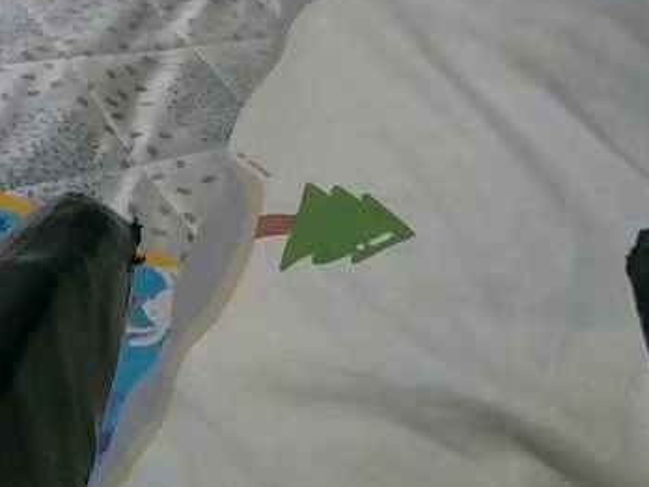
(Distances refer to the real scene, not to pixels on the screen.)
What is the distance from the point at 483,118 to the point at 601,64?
70 mm

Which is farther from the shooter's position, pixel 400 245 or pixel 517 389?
pixel 400 245

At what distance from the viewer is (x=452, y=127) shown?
11.33 inches

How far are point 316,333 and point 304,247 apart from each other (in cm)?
3.6

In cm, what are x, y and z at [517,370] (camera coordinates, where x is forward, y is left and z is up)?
(22.4, -5.7, -3.7)

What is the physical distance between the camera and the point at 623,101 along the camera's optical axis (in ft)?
0.986

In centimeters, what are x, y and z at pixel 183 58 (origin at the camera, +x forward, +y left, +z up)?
(53.6, 10.0, 13.2)

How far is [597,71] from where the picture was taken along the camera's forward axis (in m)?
0.314

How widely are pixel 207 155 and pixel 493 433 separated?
30.8 cm

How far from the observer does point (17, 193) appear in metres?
0.402

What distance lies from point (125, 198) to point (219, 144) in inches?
3.26

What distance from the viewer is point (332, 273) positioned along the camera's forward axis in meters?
0.255

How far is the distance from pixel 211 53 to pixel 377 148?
0.298m

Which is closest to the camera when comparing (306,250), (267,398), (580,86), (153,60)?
(267,398)

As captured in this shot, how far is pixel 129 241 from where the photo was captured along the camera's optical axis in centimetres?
10.2

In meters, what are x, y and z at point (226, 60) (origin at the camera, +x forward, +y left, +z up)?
(0.551, 0.071, 0.134)

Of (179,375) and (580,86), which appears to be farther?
(580,86)

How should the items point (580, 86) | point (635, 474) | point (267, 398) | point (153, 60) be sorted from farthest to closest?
point (153, 60) > point (580, 86) > point (267, 398) > point (635, 474)

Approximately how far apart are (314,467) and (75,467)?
15.1cm

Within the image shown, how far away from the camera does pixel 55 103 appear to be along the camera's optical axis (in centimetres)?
45.7

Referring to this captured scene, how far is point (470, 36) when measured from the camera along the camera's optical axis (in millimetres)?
327

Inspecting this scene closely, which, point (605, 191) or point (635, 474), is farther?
point (605, 191)

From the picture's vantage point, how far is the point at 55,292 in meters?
0.073
